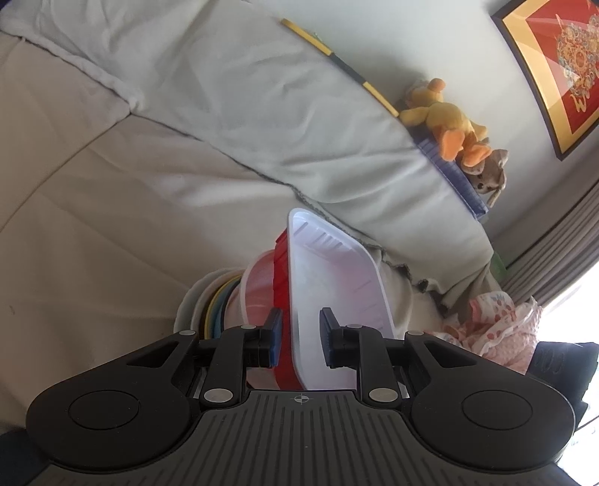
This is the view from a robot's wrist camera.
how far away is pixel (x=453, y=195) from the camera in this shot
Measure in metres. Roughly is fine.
0.68
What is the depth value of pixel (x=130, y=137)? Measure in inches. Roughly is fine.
15
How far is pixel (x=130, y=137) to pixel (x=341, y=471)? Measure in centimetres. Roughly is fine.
52
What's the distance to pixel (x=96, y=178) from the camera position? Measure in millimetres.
300
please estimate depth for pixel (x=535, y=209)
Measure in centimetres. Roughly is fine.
97
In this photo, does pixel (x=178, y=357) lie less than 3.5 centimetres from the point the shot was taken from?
no
